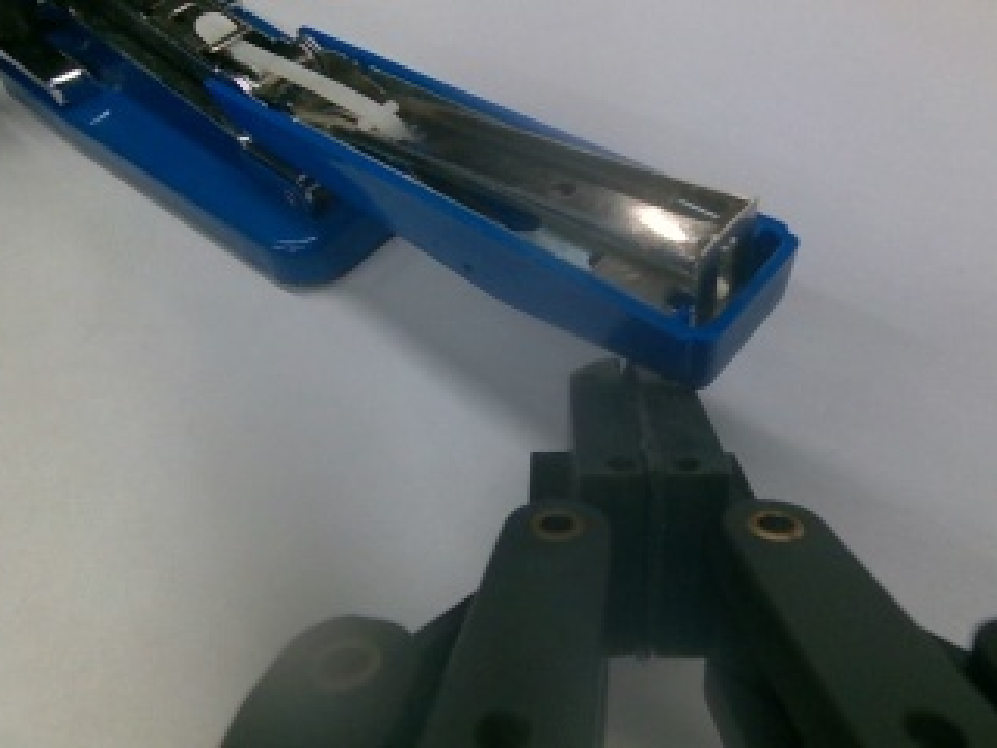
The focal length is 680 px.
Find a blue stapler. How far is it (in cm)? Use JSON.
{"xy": [313, 148], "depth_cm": 12.0}
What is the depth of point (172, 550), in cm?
11.1
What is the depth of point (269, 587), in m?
0.107
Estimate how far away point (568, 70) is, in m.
0.181
